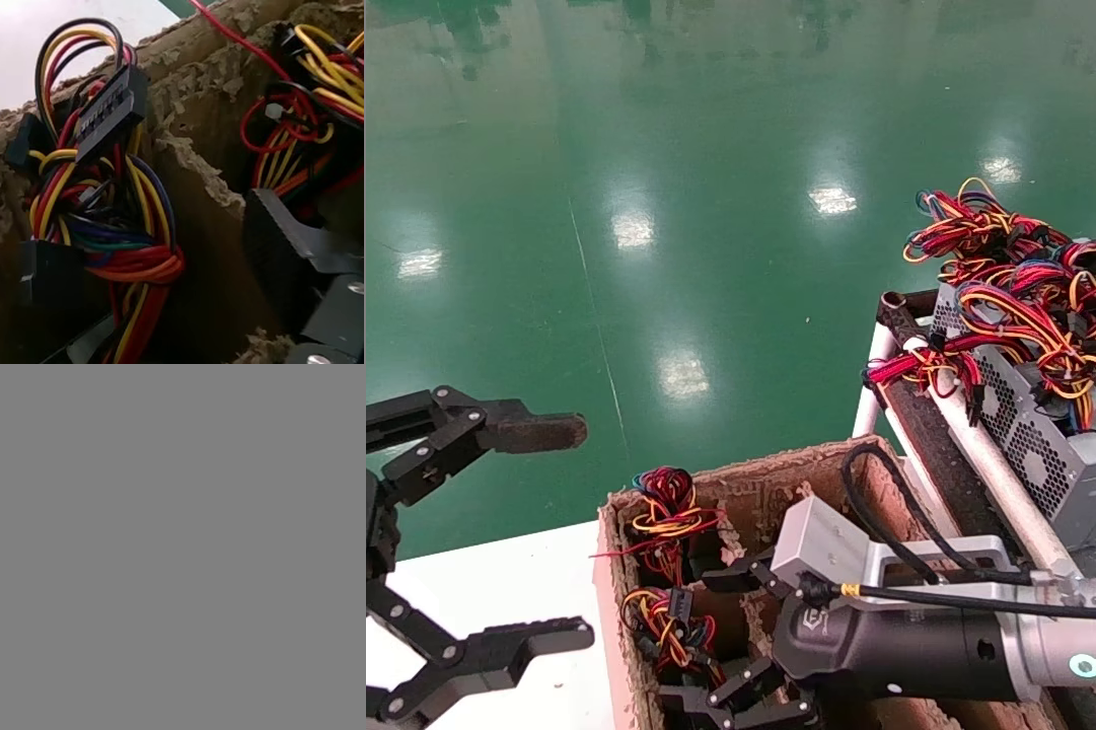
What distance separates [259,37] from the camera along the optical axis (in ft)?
0.699

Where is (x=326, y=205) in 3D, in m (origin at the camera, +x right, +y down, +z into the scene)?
(0.058, 0.010, 0.238)

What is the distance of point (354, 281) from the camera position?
11.6cm

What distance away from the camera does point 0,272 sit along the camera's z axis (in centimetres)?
20.4

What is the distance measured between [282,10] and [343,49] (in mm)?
39

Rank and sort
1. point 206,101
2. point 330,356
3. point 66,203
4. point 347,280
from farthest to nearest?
point 206,101 > point 66,203 > point 347,280 > point 330,356

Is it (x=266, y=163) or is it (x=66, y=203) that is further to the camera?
(x=266, y=163)

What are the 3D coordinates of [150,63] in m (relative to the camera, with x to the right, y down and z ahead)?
(-0.012, -0.041, 0.188)

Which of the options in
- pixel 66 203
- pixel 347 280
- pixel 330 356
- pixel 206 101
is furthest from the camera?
pixel 206 101

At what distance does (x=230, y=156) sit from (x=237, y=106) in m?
0.024

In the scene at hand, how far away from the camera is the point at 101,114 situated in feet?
0.544

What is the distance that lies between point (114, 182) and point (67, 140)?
2.2 cm

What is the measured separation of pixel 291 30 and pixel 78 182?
0.315 ft

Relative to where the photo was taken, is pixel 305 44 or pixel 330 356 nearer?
pixel 330 356

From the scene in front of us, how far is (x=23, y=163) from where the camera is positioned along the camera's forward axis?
16.0 cm

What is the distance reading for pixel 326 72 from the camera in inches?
7.37

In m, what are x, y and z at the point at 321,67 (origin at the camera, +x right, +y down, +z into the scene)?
(0.044, -0.037, 0.187)

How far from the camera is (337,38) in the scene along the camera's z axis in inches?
8.78

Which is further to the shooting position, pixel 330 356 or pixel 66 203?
pixel 66 203

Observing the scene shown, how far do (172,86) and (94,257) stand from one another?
6.8 cm

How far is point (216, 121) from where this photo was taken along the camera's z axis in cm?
22.3

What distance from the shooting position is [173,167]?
198 millimetres
